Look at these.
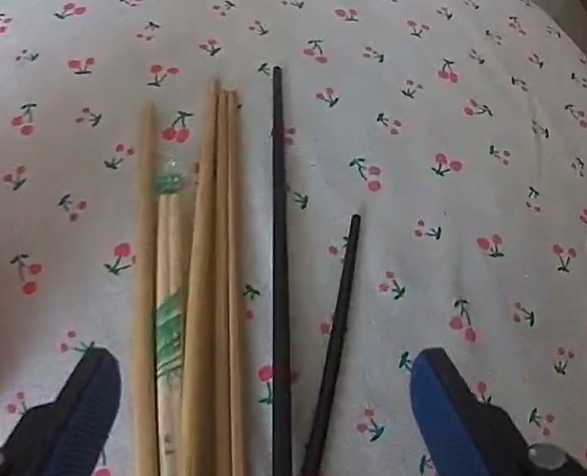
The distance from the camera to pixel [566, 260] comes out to 22.2 centimeters.
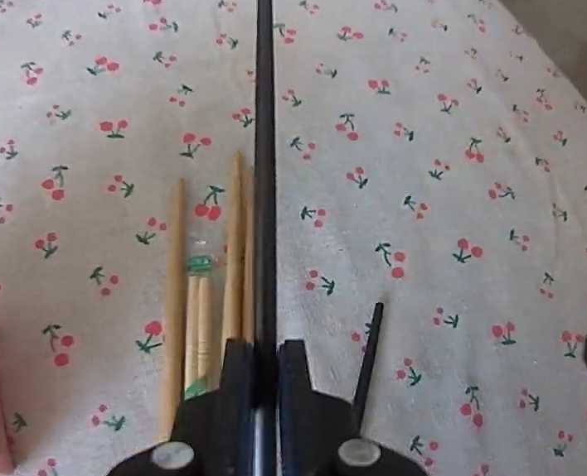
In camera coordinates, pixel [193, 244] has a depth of 21.8 centimeters.
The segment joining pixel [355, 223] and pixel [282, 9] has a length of 15.5 centimeters.
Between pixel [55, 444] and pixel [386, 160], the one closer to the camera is pixel [55, 444].
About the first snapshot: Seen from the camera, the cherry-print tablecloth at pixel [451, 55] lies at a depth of 27.1 centimeters.
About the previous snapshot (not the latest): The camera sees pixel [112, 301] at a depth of 18.2 centimeters.
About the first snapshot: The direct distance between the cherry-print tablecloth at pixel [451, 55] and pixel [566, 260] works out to 13.2 centimeters.
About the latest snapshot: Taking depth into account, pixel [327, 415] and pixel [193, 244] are 14.0 centimeters apart.
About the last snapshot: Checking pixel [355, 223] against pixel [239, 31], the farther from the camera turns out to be pixel [239, 31].
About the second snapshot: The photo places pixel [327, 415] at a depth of 9.0 centimeters.
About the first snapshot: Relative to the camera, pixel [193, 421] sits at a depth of 16.0 centimeters.
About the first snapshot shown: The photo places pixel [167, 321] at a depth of 17.6 centimeters.
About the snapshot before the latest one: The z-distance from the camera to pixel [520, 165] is 24.3 centimeters.
